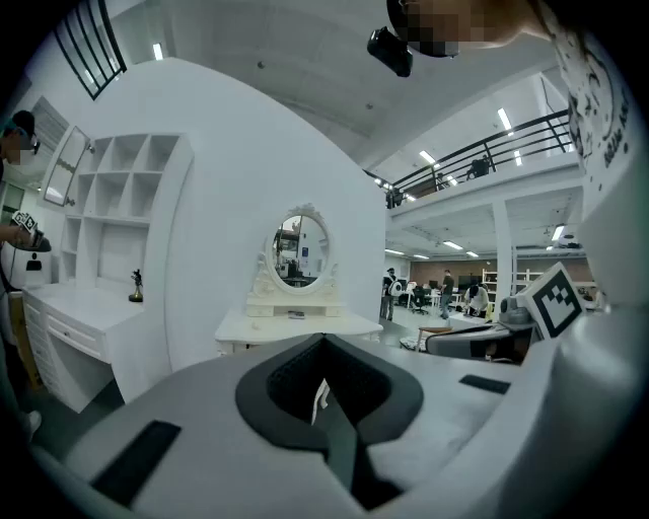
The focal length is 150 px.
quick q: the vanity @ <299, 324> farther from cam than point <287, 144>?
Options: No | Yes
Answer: No
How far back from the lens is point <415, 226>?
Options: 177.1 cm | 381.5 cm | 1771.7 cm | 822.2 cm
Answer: 381.5 cm
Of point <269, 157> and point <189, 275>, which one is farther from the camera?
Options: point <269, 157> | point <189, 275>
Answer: point <269, 157>
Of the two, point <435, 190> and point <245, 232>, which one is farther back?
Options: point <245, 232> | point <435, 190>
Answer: point <435, 190>
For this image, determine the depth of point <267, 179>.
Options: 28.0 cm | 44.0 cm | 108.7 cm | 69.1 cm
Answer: 108.7 cm
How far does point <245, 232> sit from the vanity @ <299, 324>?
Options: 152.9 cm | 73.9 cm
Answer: 73.9 cm
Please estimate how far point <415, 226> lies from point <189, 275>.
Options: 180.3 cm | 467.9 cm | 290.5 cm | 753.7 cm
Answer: 467.9 cm
